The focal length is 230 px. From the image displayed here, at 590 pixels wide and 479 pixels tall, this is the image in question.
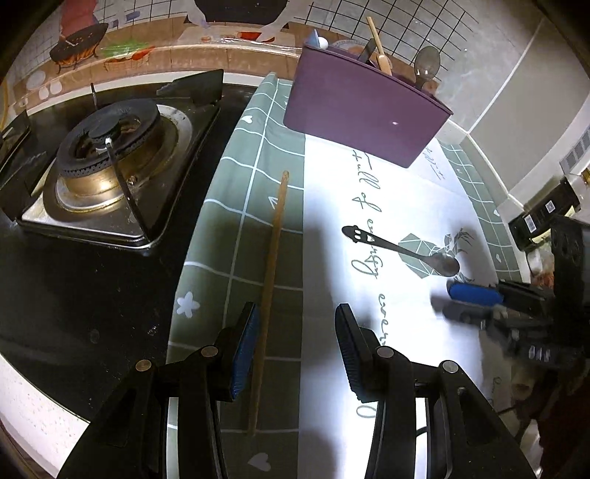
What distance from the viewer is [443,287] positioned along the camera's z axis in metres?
0.191

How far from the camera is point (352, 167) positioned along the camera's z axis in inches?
9.29

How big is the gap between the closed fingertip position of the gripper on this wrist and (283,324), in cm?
1.7

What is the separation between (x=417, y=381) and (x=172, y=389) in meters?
0.090

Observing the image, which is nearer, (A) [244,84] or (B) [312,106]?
(B) [312,106]

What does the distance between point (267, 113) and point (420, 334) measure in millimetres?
276

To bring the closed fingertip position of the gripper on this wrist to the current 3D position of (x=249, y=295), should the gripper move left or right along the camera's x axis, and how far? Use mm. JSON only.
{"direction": "left", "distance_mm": 29}

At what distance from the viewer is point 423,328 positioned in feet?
0.535

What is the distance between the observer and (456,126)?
364mm

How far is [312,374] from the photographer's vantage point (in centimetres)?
12.8

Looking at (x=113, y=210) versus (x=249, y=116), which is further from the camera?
(x=249, y=116)

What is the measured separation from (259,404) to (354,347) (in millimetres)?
74

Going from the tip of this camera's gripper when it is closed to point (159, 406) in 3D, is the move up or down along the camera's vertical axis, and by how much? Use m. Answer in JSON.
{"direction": "down", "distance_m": 0.020}

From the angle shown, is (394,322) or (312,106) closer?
(394,322)

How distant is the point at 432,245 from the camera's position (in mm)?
214

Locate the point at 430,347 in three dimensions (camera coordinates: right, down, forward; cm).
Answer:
(11.5, 8.4, 15.6)

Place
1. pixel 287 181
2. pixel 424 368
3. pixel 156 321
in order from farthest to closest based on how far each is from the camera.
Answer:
pixel 287 181
pixel 156 321
pixel 424 368

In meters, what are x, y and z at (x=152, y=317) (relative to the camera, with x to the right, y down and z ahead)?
(-0.088, 0.041, 0.114)

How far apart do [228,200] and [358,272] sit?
112 mm

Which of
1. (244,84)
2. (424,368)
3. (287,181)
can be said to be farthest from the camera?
(244,84)

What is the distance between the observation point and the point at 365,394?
0.222 feet

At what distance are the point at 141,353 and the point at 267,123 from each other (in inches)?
9.39

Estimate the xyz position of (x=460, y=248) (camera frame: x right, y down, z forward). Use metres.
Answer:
(0.205, -0.002, 0.230)

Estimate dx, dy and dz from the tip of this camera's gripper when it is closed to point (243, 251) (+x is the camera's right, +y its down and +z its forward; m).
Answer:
(-0.034, -0.033, 0.017)

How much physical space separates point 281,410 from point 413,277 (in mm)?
155

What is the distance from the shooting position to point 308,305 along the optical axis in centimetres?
15.0

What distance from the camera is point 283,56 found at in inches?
11.16
